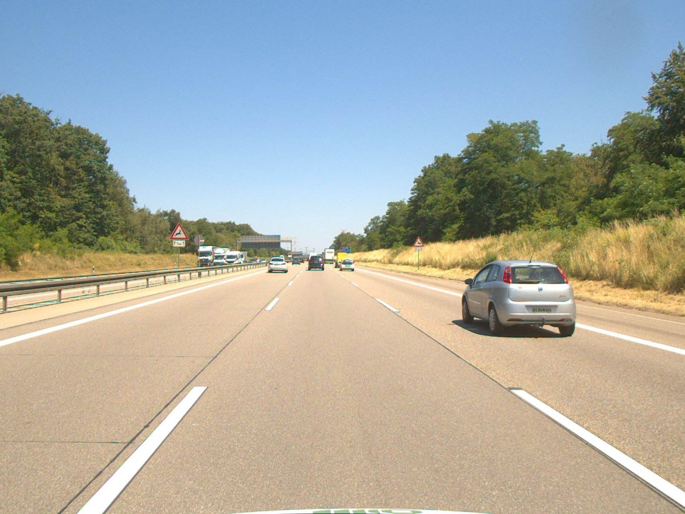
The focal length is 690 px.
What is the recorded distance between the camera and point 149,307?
20.1 meters

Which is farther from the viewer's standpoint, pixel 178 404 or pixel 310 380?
pixel 310 380

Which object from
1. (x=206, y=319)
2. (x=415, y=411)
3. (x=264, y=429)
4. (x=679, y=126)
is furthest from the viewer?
(x=679, y=126)

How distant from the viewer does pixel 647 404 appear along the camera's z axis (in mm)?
7322

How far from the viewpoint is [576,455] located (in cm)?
550

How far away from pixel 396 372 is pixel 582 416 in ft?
9.44

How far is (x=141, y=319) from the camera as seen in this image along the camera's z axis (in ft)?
53.9

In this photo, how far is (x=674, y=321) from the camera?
682 inches

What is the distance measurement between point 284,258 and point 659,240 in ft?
142

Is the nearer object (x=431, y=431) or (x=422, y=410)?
(x=431, y=431)

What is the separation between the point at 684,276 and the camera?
905 inches

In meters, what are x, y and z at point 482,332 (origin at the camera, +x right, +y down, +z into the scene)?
(2.87, 1.48, 14.29)

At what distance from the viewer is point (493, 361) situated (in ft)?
33.7

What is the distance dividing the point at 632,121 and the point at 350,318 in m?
65.3

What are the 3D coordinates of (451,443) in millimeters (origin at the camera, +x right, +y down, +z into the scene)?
(889, 1445, 5655)

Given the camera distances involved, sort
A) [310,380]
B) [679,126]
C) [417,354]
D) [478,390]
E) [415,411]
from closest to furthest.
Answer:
[415,411]
[478,390]
[310,380]
[417,354]
[679,126]

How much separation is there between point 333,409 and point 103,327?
351 inches

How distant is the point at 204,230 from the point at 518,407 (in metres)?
37.3

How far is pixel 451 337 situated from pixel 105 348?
6.32m

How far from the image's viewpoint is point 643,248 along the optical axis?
27.4 m

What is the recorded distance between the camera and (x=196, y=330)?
14036mm

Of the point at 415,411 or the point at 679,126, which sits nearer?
the point at 415,411

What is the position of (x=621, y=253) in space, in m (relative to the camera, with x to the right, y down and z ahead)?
(11.04, -0.13, 27.51)
